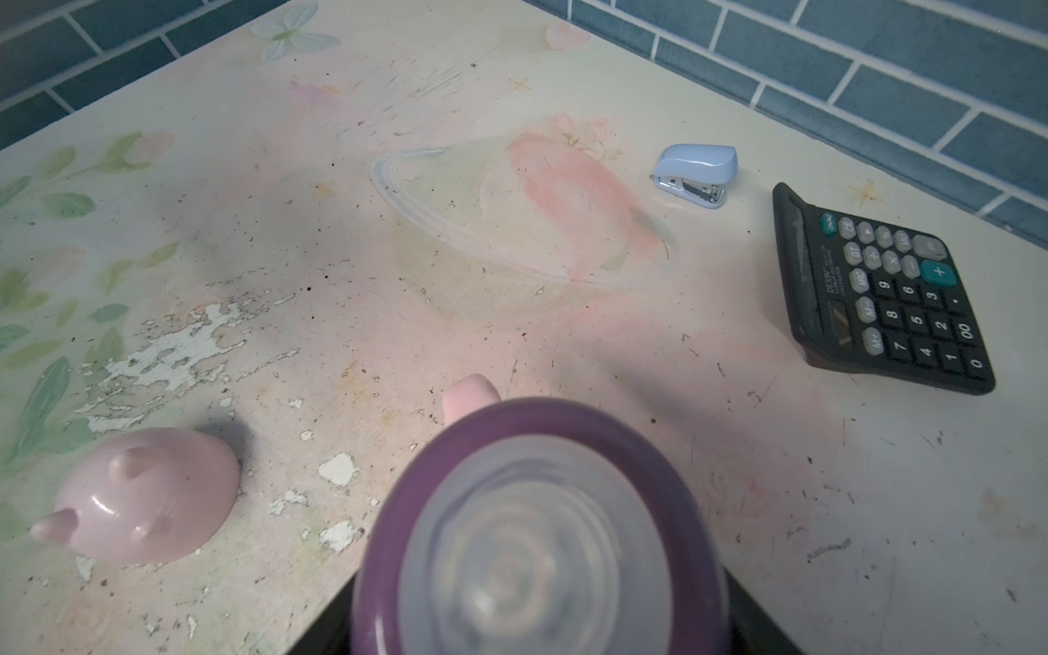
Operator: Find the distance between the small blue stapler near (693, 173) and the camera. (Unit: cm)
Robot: Approx. 29.6 cm.
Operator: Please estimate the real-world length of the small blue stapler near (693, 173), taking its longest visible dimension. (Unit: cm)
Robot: Approx. 5.6 cm.
